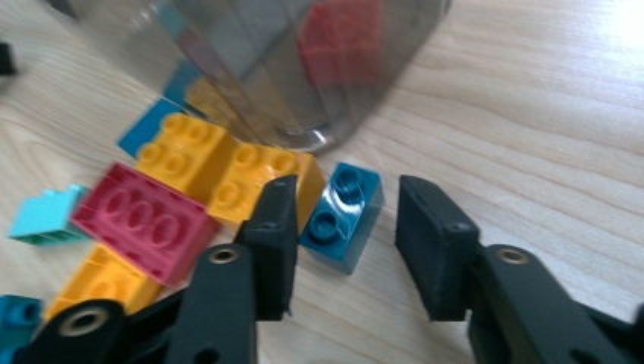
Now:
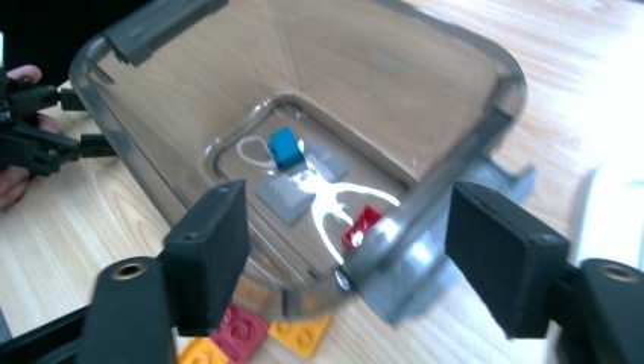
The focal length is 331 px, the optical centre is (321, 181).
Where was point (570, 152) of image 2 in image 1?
out of view
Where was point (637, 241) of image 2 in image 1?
out of view
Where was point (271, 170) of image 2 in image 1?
hidden
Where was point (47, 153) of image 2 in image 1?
moved
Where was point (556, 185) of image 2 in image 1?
out of view
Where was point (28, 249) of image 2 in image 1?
out of view
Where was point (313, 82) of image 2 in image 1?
out of view
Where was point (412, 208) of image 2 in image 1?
out of view
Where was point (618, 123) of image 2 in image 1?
out of view
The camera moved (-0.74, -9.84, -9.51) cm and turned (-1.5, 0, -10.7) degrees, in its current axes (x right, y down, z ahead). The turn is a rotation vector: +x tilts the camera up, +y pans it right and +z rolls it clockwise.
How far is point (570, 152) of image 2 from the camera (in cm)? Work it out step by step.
In image 1: out of view, so can't triangulate
Estimated depth ≈ 25.8 cm
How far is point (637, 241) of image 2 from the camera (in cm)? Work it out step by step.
In image 1: out of view, so can't triangulate
Estimated depth ≈ 21.5 cm
